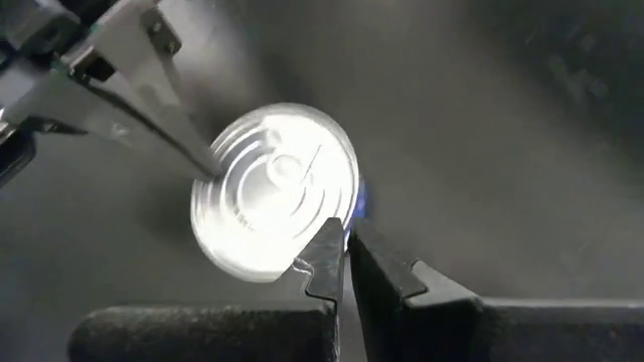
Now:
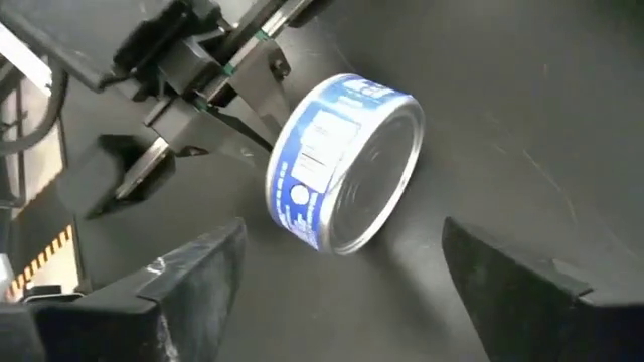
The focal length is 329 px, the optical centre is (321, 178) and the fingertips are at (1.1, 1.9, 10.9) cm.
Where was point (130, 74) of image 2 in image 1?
out of view
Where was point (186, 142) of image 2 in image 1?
[31, 110]
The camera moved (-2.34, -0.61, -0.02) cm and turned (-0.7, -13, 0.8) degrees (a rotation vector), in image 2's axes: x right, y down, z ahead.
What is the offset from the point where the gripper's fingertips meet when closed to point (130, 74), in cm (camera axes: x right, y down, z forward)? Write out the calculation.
Same point in image 1: out of view, so can't triangulate
Estimated depth ≈ 13.4 cm
Right of the camera = (x - centre x) * depth / focal length = (130 - 321) * 13.4 / 329 = -7.8 cm
Down from the camera = (y - centre y) * depth / focal length = (74 - 178) * 13.4 / 329 = -4.2 cm
Offset = (right, down, depth) - fingertips = (-7.8, -4.2, 13.4) - (1.1, 1.9, 10.9) = (-8.9, -6.1, 2.5) cm
If I closed now, would that point be between the fingertips? no
